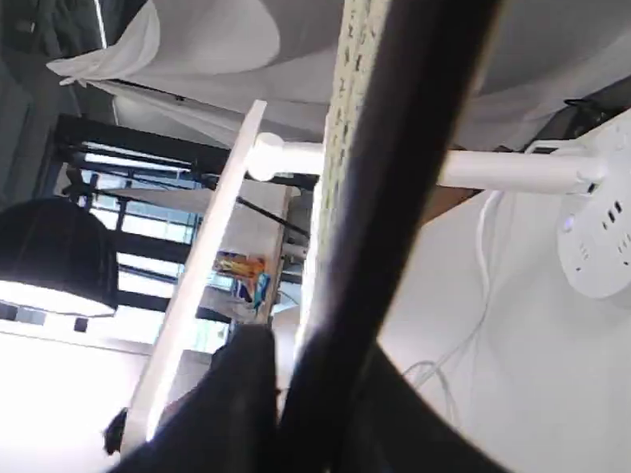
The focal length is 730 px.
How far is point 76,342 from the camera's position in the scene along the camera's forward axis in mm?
4024

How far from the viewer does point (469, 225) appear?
0.928 meters

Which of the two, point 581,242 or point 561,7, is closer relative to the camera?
point 581,242

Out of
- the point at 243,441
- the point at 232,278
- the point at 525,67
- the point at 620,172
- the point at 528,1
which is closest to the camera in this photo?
the point at 243,441

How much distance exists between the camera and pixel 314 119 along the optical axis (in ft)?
8.881

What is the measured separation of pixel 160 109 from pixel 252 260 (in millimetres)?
738

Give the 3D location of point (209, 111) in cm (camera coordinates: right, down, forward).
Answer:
(-40.7, -47.9, 275.9)

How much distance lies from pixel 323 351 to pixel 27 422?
404.9 cm

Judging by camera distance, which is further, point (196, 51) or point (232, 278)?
point (232, 278)

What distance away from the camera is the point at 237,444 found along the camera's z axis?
0.079 metres

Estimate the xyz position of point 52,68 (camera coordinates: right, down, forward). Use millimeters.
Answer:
(-975, -623, 2651)

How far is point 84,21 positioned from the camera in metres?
6.198

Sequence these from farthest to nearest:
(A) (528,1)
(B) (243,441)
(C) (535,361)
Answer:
(A) (528,1)
(C) (535,361)
(B) (243,441)

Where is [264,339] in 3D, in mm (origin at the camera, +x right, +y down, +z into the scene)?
(-8, 15, 108)

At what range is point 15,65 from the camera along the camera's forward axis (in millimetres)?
5725

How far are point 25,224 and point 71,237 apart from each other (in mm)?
244

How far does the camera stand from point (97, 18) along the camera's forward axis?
20.261ft

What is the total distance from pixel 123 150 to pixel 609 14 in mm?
2106

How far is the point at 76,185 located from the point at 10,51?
9.255 ft

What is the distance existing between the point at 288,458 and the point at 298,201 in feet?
9.420

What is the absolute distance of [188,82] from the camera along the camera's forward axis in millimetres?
2528

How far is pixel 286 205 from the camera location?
2954 millimetres

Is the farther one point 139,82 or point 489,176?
point 139,82
